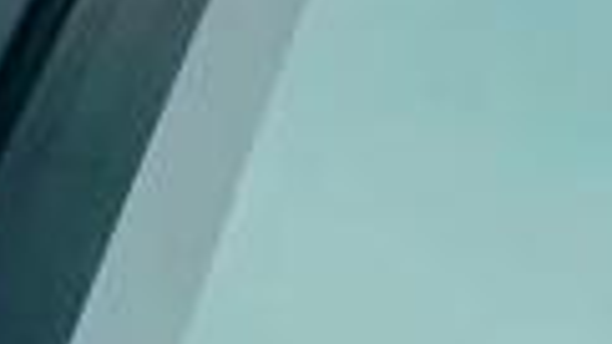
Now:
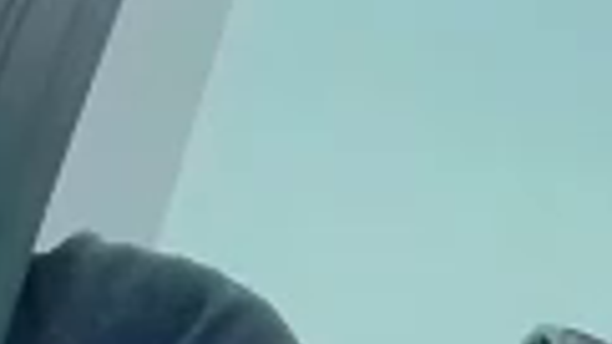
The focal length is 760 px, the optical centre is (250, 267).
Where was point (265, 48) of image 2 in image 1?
[354, 5]
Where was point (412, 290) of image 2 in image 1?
[483, 251]
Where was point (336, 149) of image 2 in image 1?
[417, 107]
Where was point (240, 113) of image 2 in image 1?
[327, 66]
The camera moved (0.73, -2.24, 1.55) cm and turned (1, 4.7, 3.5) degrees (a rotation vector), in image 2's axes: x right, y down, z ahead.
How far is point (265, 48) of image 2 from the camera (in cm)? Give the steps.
In image 1: (354, 5)
Lens distortion: too large to triangulate
Estimated depth ≈ 37.9 cm
